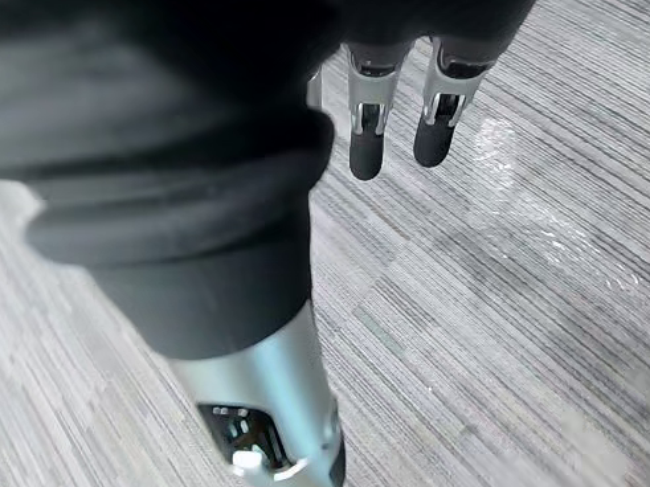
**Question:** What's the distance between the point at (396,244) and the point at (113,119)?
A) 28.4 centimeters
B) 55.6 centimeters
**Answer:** B

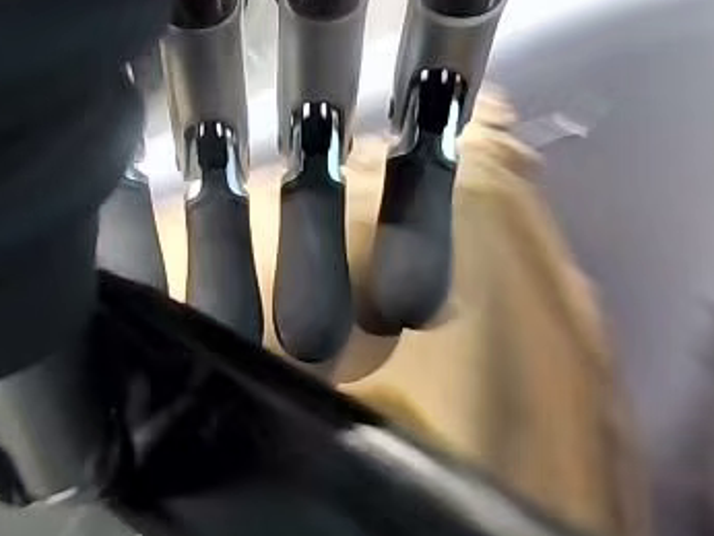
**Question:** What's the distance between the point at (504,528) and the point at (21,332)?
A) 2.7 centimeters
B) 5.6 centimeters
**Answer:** B

